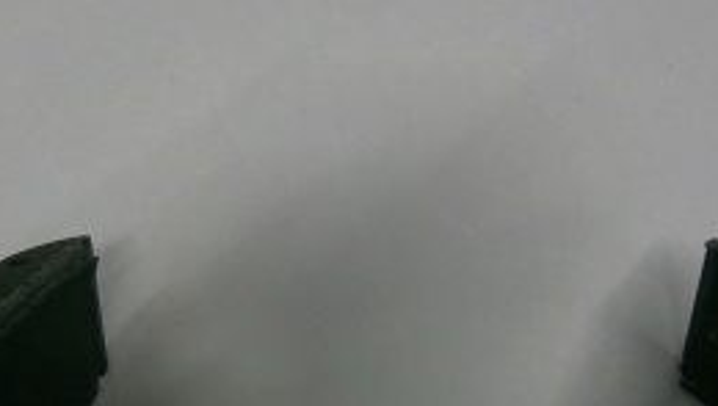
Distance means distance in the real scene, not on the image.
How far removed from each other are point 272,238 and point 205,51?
0.048 meters

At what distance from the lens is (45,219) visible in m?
0.114

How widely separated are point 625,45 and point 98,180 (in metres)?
0.118

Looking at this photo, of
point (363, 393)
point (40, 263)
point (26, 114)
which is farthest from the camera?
point (26, 114)

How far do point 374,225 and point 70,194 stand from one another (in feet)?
0.198

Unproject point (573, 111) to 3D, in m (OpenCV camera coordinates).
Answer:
(0.045, -0.019, 0.129)

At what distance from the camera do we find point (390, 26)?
138 millimetres

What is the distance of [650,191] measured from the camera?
4.74 inches

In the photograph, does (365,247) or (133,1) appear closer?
(365,247)

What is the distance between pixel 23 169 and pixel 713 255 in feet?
0.402

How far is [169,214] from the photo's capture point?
0.379 ft

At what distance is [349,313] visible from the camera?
0.108m

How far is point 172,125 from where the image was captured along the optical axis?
0.408 ft

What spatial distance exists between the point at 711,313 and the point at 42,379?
0.088 meters

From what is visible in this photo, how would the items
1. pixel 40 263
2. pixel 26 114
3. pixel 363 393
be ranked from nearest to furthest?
pixel 40 263 → pixel 363 393 → pixel 26 114

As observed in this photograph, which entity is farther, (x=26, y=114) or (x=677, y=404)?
(x=26, y=114)

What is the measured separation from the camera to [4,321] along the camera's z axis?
6.5cm

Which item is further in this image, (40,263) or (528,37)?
(528,37)

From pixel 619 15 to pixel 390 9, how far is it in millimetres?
53

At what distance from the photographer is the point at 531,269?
113 millimetres

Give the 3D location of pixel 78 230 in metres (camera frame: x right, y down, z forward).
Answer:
(-0.054, 0.005, 0.114)

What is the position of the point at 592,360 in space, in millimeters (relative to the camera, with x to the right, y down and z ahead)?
(41, 28, 106)

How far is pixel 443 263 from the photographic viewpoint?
11.3cm
